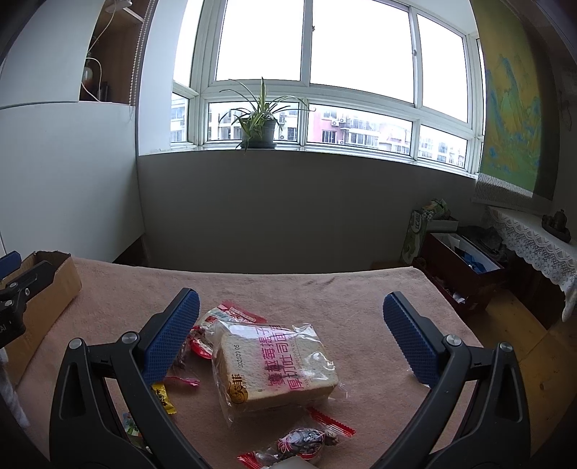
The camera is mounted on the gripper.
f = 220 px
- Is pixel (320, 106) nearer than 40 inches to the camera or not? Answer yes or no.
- no
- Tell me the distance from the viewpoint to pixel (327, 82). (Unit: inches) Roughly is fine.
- ~51 inches
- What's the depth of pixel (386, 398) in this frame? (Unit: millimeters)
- ~163 millimeters
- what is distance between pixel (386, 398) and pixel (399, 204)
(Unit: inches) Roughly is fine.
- ~31 inches
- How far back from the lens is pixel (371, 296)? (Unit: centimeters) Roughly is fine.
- ~33 centimeters
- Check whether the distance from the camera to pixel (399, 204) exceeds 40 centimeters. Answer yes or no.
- yes
